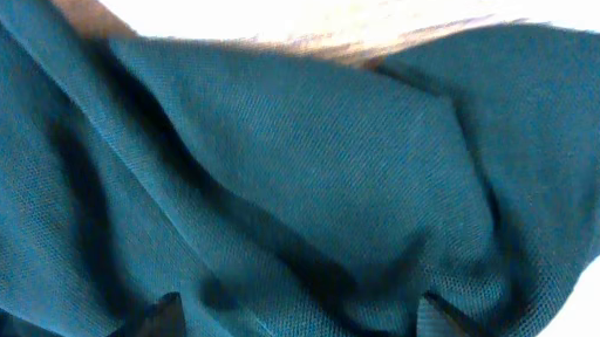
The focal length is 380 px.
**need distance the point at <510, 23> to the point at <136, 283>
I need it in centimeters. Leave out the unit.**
12.6

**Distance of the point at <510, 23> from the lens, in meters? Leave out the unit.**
0.099

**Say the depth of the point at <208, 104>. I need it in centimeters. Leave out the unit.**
10.3

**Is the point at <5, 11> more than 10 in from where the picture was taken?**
Nope

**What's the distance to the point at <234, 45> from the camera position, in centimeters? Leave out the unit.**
11.4

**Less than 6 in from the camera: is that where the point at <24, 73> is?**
Yep

